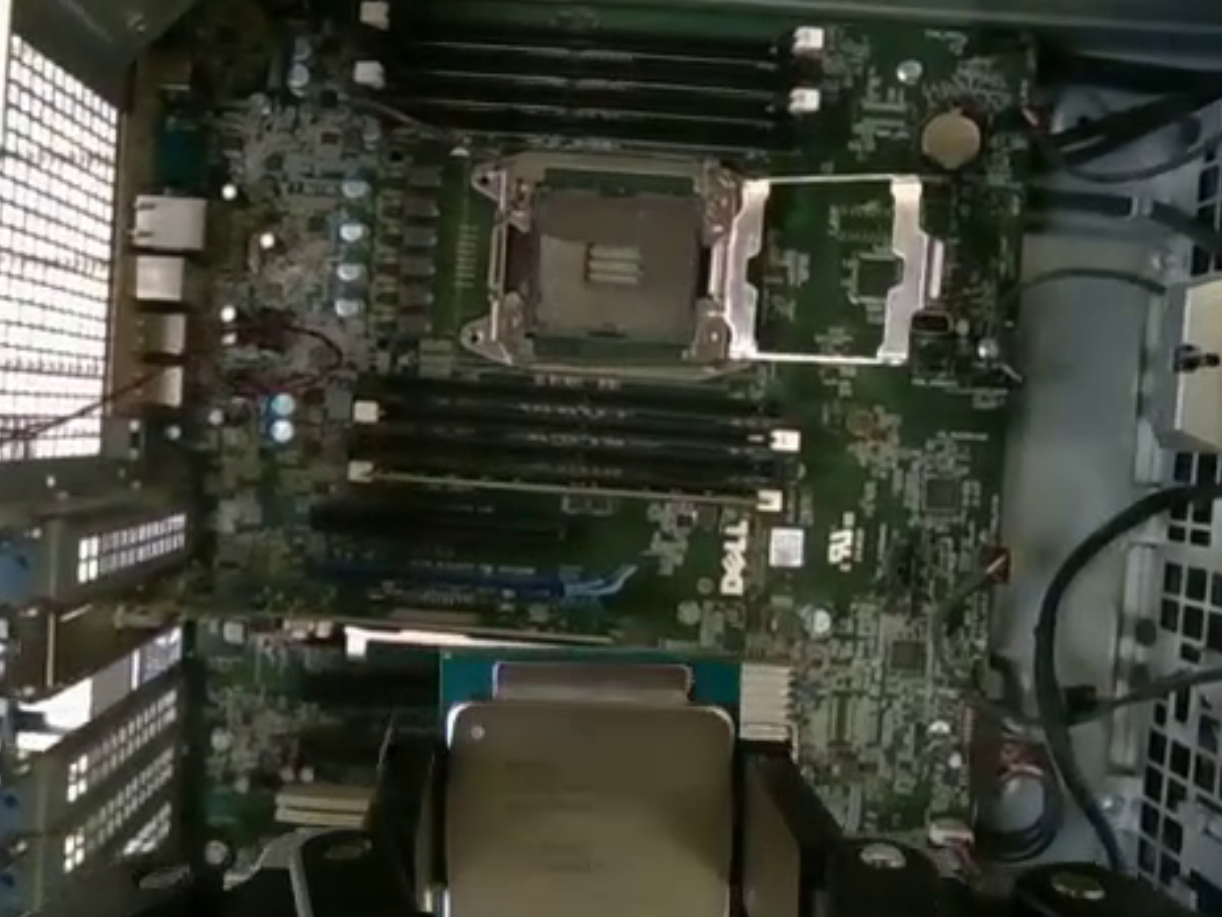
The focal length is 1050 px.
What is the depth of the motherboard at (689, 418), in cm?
37.4
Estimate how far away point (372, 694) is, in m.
0.38
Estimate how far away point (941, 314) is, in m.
0.35
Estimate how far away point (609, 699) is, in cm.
15.6
